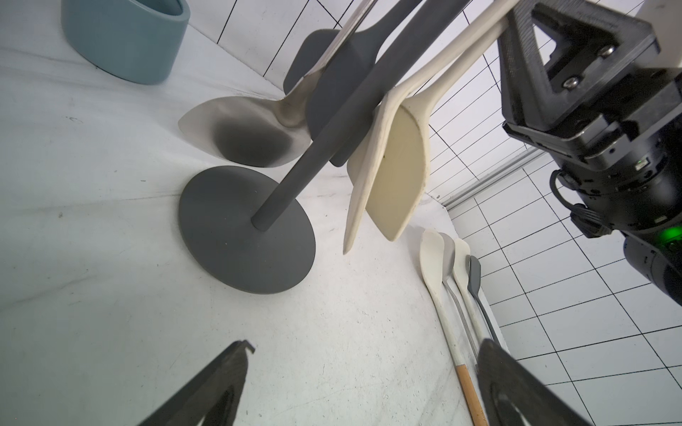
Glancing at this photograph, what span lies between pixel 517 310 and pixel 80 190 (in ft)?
2.81

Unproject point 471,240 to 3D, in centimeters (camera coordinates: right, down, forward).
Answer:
(40.0, 8.2, 81.1)

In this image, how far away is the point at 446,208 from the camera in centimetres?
88.4

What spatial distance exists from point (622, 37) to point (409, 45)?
4.61 inches

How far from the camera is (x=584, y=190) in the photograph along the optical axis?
7.87 inches

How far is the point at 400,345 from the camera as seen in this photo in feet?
1.06

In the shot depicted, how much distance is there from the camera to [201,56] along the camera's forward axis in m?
0.31

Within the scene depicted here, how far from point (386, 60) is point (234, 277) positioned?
0.638 feet

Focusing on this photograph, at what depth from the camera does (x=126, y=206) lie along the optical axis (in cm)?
17.4

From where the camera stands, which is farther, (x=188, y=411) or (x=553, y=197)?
(x=553, y=197)

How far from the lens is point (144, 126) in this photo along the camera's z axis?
0.21 meters

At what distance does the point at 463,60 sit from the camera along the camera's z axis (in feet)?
0.50

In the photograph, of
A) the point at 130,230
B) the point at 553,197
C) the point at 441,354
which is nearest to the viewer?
the point at 130,230

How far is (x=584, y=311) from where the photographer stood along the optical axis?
57.1 cm

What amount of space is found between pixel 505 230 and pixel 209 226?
803mm

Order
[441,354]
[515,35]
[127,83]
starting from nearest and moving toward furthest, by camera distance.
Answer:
[515,35] → [127,83] → [441,354]

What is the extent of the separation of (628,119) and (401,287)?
0.32m

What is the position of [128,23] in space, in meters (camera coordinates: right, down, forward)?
(-0.175, -0.139, 0.187)

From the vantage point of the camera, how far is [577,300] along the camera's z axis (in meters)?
0.58

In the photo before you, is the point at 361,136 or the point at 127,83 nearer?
the point at 361,136

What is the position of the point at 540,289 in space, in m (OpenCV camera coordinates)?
(0.503, 0.189, 0.643)

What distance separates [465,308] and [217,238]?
21.17 inches

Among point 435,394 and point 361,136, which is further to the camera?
point 435,394
